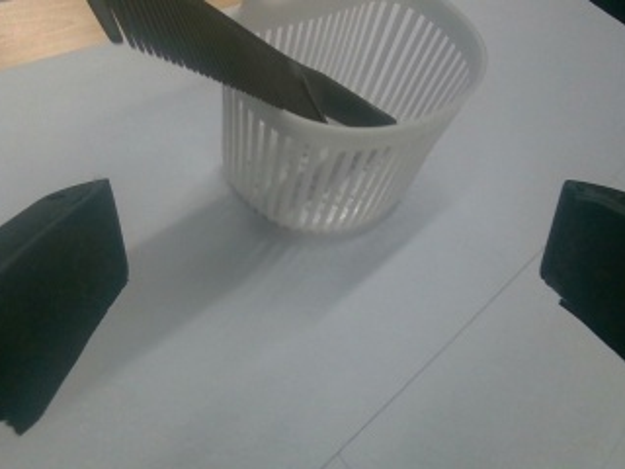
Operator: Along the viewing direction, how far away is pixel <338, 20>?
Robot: About 0.234 meters
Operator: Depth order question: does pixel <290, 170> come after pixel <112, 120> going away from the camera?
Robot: No
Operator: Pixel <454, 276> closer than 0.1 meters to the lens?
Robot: No
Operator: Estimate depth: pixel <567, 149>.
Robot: About 0.341 meters
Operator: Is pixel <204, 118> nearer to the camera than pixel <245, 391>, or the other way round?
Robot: Pixel <245, 391>
